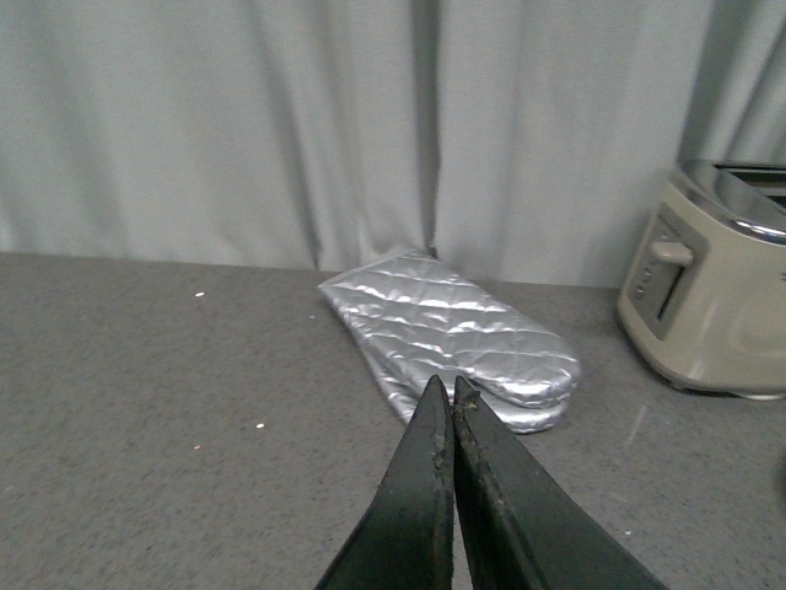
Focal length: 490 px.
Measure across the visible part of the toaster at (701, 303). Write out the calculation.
Real span: about 22.3 cm
Opposite edges: (701, 161), (701, 389)
Apparent span = 389 - 161 = 228 px
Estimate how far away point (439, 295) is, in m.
0.543
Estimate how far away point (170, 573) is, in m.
0.324
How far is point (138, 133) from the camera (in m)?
0.550
